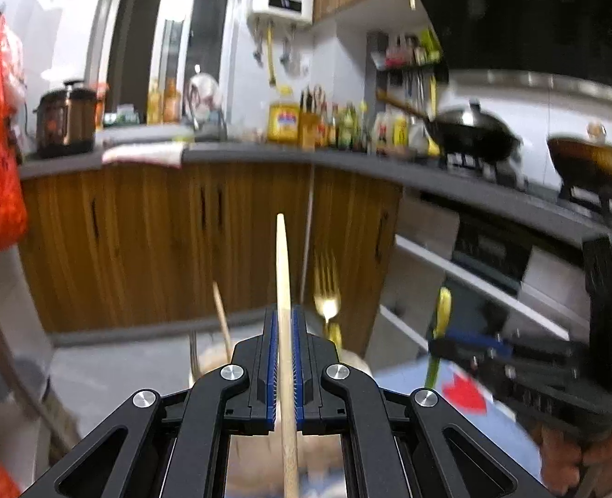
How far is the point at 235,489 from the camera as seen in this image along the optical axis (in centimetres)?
19.8

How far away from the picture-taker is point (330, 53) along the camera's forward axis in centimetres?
129.4

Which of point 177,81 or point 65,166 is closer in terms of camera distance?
point 65,166

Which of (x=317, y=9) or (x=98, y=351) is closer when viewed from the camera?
(x=98, y=351)

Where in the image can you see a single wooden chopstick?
(284, 283)

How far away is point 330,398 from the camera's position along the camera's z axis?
0.239 feet

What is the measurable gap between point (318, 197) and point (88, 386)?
1.178 meters

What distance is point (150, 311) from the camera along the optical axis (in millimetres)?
1014

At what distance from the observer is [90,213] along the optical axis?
2.523ft

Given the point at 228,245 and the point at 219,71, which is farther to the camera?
the point at 219,71

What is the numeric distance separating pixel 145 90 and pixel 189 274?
1.082 metres

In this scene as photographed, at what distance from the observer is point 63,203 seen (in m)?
0.702

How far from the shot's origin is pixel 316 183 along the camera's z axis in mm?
1114

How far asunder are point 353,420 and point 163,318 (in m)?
1.184

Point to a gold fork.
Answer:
(325,293)

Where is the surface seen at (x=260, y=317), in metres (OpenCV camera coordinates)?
(-0.206, 0.316, 1.283)

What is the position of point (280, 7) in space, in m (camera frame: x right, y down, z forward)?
(-0.109, -1.275, 1.102)

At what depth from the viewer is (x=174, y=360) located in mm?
997

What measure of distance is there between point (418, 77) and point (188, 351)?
1629 mm
